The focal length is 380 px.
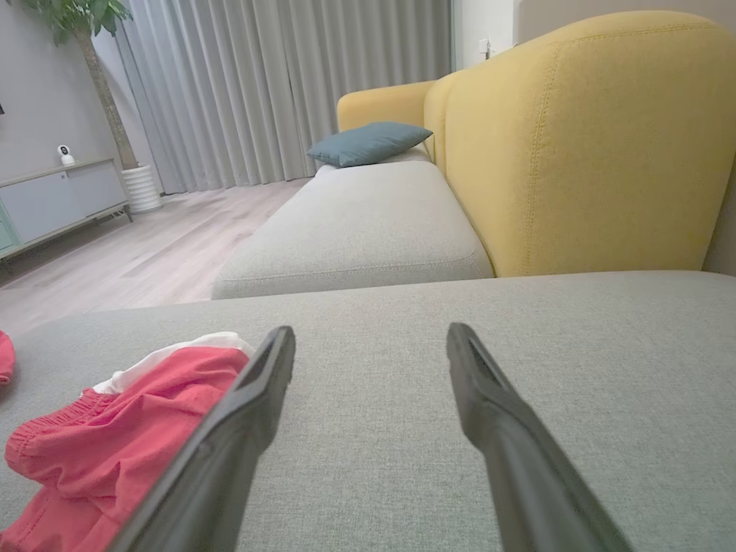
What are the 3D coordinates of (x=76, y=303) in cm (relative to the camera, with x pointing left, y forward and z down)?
(126.4, 159.9, 12.0)

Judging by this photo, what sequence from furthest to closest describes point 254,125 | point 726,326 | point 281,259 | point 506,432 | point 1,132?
point 254,125 → point 1,132 → point 281,259 → point 726,326 → point 506,432

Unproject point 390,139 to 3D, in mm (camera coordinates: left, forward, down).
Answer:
(-102, 1761, -616)

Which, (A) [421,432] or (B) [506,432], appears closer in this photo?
(B) [506,432]

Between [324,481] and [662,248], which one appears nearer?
[324,481]

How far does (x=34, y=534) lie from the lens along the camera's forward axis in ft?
0.725

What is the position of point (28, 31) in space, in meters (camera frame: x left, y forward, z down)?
(2.362, 2.612, -1.708)

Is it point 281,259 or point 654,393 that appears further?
point 281,259

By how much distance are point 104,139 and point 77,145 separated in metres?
0.299

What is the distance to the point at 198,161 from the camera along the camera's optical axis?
3875 millimetres

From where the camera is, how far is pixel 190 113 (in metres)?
3.705

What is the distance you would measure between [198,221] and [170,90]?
5.713ft

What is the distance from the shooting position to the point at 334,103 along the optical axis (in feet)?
11.809

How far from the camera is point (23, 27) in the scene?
2.566 m

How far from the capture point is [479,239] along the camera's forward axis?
78.2 cm

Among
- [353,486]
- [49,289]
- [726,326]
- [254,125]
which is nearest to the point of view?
[353,486]

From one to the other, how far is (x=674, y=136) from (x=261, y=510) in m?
0.651

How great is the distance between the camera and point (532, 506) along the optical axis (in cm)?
5.8

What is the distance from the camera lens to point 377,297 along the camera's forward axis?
0.485 m

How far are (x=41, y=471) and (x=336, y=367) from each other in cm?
22.5

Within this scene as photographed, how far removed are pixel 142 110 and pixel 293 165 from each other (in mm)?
1533

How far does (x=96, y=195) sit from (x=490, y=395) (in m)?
3.296

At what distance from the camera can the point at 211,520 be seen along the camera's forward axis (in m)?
0.058
